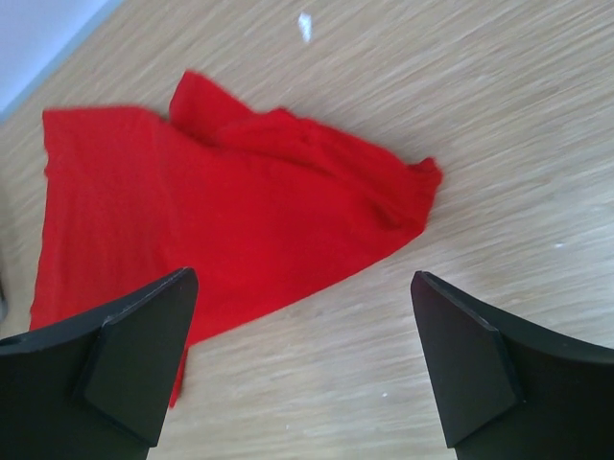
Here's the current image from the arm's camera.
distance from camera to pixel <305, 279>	360 millimeters.
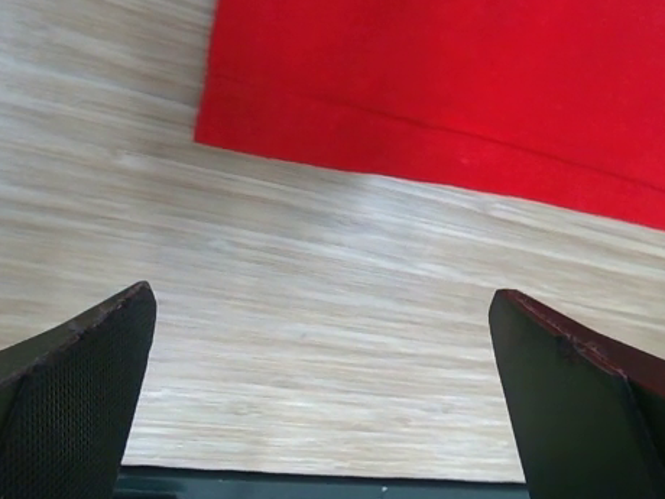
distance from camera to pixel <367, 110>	178 millimeters.
